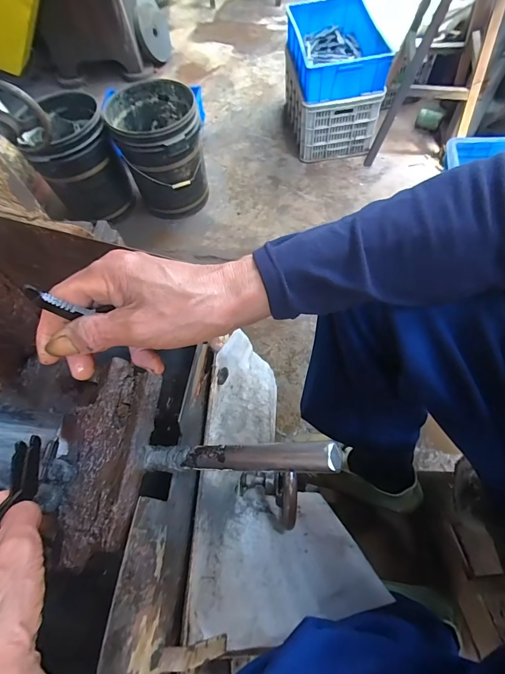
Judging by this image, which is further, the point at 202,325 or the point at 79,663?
the point at 79,663

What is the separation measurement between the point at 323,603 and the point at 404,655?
0.607 feet

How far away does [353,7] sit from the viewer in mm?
1647

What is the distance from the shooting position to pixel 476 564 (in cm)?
56.1

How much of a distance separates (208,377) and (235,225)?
1.326 meters

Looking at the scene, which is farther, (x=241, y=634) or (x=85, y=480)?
(x=241, y=634)

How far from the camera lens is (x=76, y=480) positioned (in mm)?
293

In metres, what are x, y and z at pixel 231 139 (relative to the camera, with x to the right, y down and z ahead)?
(-0.120, -1.110, 1.952)

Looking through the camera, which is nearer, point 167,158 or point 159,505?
point 159,505

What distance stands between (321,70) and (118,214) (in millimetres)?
1085

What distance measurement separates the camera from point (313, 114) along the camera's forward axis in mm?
1579

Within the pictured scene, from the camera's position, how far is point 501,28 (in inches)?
49.85

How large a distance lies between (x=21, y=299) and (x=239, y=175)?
1583 mm

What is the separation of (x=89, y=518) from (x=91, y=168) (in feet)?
5.067

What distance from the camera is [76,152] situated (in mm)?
1362

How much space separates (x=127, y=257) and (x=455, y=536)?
68.1 cm

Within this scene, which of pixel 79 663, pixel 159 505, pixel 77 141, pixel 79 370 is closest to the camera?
pixel 79 370

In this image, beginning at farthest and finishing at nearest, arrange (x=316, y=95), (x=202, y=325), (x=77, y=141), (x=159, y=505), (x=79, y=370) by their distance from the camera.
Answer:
(x=316, y=95) > (x=77, y=141) > (x=159, y=505) > (x=79, y=370) > (x=202, y=325)

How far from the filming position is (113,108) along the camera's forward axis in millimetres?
1415

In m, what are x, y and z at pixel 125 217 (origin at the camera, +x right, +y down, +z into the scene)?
(-0.628, -0.588, 1.706)

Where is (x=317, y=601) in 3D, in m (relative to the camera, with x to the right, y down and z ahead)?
(0.079, 0.323, 0.422)

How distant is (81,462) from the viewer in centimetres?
30.2

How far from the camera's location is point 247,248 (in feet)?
5.085
